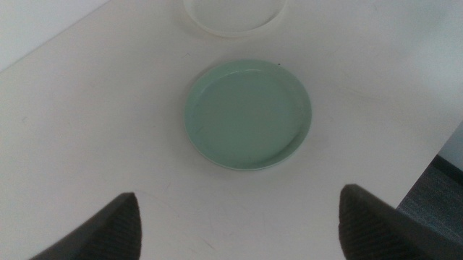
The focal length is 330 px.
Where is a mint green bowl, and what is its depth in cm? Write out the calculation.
Pixel: (248, 111)
Endpoints: (184, 115), (310, 115)
Span in pixels = 310 - 184 = 126 px
Real span ≈ 19.0 cm
Distance from the camera = focal length * real span / span in pixels = 330 * 19.0 / 126 = 49.8 cm
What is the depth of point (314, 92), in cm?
52.3
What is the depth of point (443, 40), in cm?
55.7
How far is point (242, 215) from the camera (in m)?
0.433
